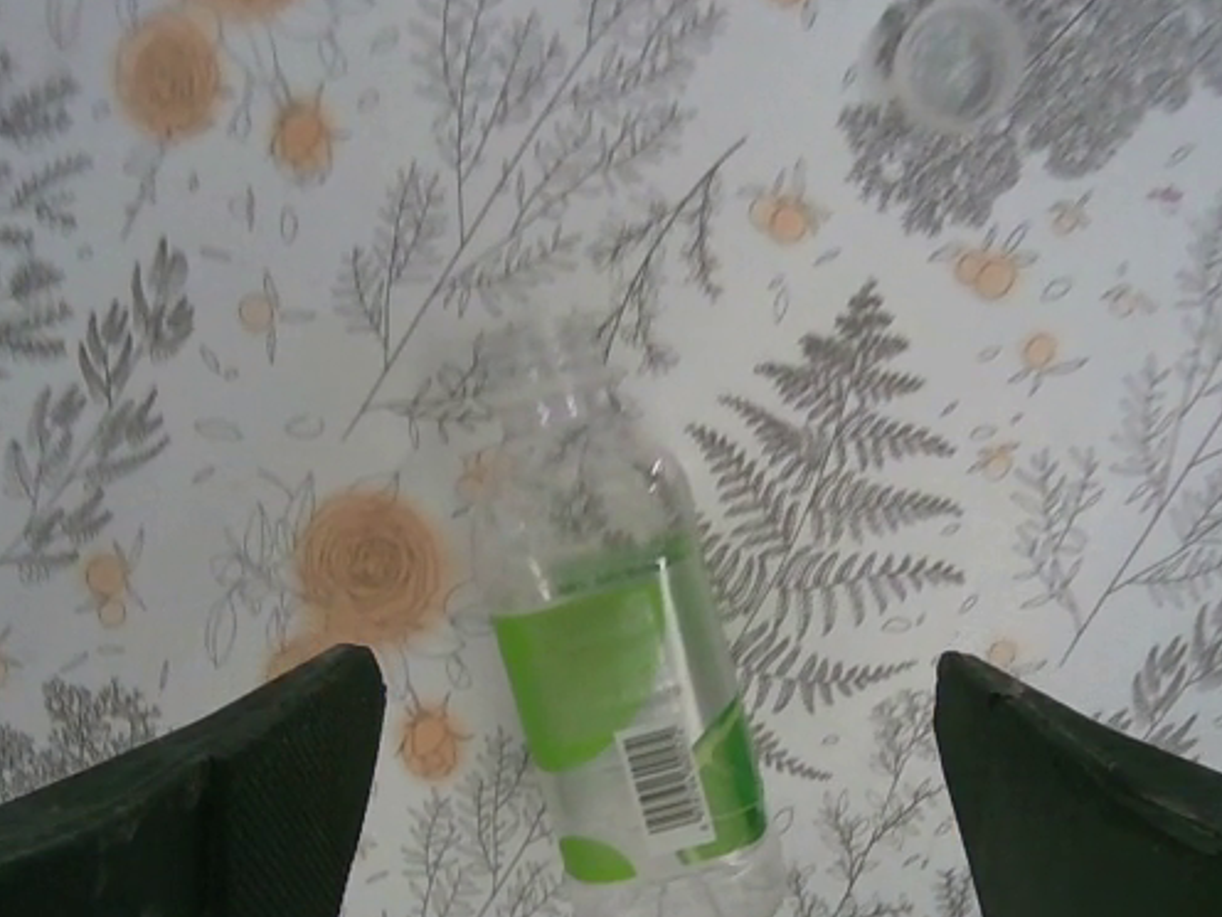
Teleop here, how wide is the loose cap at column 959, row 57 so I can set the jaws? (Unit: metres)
Roughly 0.033 m.
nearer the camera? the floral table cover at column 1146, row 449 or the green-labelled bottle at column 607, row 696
The green-labelled bottle is the nearer one.
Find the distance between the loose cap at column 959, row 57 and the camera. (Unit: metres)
Close to 0.258 m.
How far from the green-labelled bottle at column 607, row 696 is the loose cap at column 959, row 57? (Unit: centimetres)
approx 19.4 cm
